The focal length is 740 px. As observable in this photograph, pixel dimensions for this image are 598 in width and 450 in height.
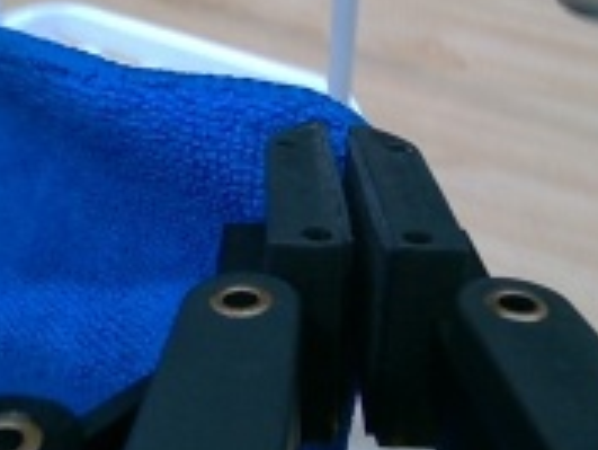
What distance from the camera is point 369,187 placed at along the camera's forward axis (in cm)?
9.0

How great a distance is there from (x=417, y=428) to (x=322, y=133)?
0.147 feet

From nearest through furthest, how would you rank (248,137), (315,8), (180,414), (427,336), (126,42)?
(180,414)
(427,336)
(248,137)
(126,42)
(315,8)

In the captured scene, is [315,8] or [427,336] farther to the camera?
[315,8]

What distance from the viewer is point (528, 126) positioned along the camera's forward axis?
28.9 centimetres

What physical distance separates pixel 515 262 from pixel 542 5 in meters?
0.175

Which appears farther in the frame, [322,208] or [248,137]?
[248,137]

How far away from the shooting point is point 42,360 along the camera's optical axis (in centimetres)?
15.3

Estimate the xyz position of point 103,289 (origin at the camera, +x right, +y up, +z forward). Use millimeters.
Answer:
(-40, -13, 150)

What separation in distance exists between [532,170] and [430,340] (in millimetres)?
207

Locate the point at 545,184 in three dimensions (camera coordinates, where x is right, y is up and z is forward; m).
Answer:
(0.089, 0.015, 0.266)

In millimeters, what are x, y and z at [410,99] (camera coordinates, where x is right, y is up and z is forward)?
(46, 52, 302)

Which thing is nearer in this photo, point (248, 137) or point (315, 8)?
point (248, 137)

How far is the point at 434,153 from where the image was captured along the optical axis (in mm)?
278

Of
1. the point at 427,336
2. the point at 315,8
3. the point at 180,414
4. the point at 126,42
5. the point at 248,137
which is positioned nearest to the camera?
the point at 180,414

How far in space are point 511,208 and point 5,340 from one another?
17.1cm

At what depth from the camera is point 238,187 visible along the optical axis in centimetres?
12.0

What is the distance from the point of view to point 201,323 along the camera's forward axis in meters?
0.068

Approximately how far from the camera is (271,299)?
0.236ft

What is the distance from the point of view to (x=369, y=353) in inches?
3.25

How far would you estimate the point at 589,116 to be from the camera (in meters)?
0.294

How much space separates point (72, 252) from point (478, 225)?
146 millimetres

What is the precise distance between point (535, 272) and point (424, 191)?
0.528 ft
